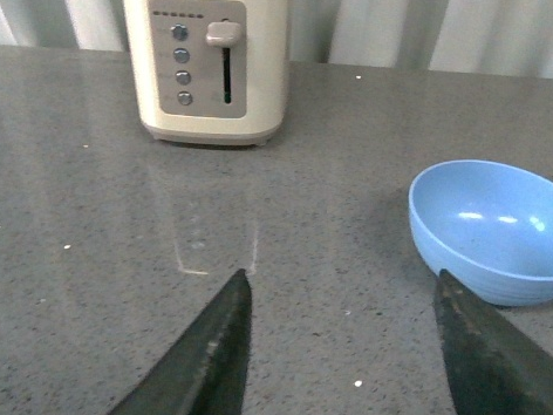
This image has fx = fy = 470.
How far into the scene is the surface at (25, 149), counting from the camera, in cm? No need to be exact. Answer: roughly 48 centimetres
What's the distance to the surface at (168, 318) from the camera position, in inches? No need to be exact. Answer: roughly 12 inches
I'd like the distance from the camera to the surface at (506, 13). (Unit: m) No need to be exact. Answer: roughly 0.66 metres
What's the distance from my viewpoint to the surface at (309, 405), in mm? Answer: roughly 270 millimetres
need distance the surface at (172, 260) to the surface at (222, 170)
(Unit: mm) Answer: roughly 129 millimetres
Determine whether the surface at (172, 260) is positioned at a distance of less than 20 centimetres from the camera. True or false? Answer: false
